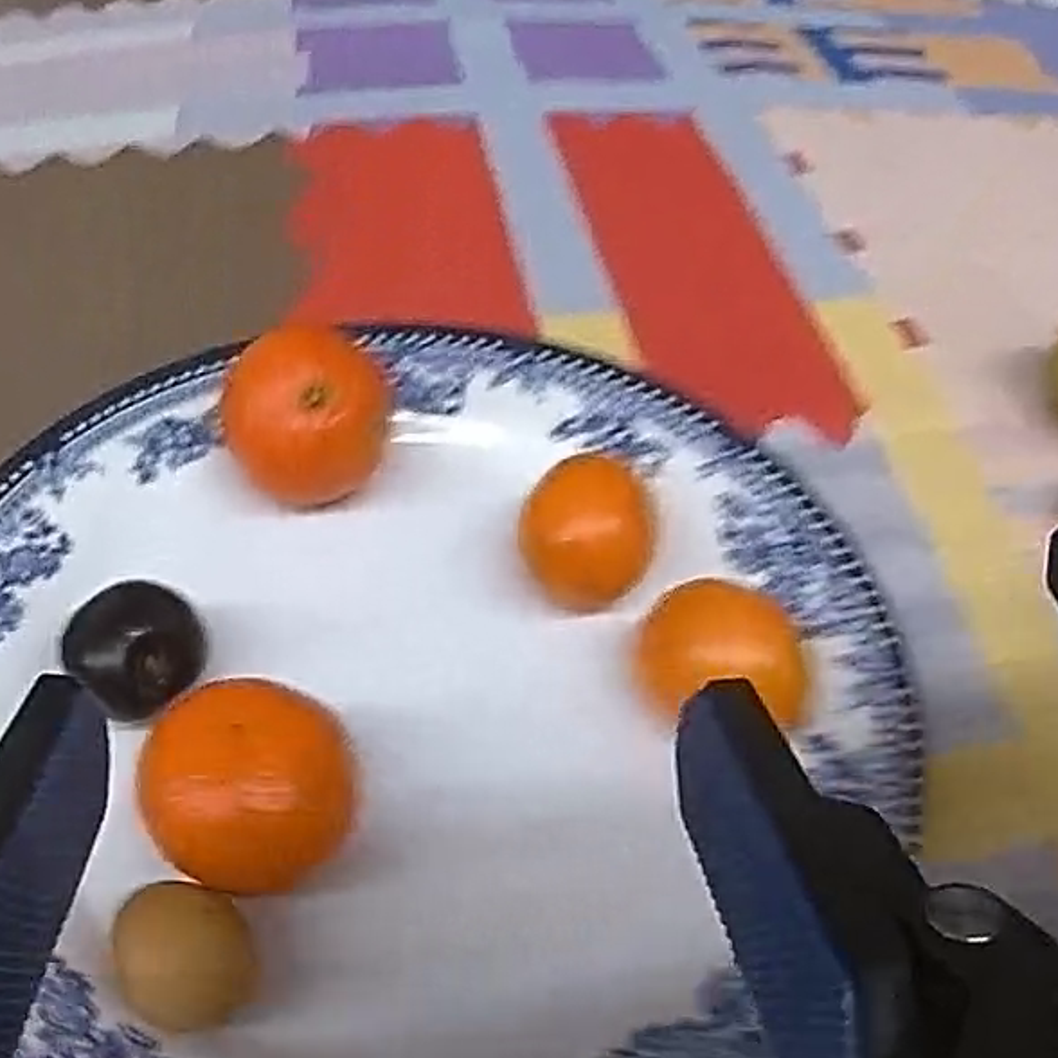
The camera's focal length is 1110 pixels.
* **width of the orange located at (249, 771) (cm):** 4
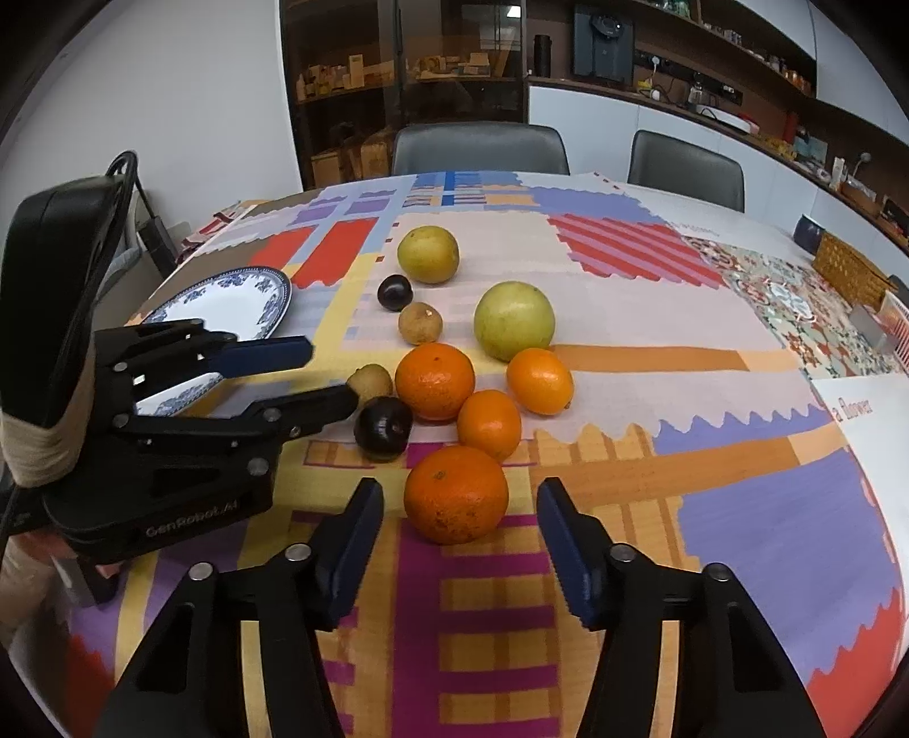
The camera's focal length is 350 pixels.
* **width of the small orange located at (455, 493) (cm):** 4
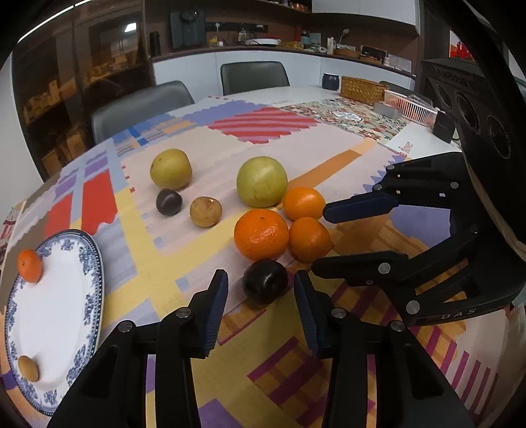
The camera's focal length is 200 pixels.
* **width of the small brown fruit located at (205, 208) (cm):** 3
